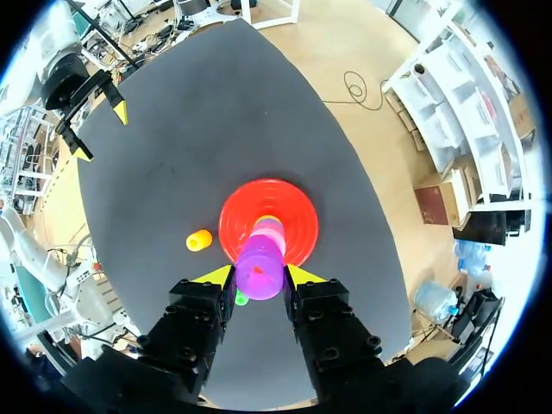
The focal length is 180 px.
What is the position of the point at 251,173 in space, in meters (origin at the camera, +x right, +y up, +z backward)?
(-0.025, 0.049, -0.323)

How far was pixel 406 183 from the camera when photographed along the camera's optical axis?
103.5 cm

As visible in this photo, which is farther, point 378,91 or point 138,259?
point 378,91

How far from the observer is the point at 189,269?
0.32m

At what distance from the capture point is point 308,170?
320 millimetres

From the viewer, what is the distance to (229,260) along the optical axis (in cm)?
32.1

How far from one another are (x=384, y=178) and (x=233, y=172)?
1.13 metres

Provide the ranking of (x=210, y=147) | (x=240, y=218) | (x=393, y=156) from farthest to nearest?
(x=393, y=156)
(x=210, y=147)
(x=240, y=218)

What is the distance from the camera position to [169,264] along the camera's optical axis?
325 millimetres

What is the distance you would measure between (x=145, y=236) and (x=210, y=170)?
207 mm

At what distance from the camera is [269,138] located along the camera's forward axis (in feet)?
1.06

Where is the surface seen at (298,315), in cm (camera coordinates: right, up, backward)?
(1.6, -5.4, -7.3)

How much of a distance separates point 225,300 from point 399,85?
1639 millimetres

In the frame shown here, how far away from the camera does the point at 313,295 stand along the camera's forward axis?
0.246 feet

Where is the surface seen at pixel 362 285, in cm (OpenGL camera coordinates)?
(20.1, -17.4, -31.1)

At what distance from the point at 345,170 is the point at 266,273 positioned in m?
0.28

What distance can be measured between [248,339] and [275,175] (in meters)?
0.35

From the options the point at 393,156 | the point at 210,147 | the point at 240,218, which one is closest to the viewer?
the point at 240,218

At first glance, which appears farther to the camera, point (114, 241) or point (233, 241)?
point (114, 241)

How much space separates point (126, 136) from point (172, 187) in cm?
21.1

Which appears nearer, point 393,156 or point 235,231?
point 235,231

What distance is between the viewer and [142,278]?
0.33m

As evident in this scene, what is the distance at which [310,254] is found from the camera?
316 mm
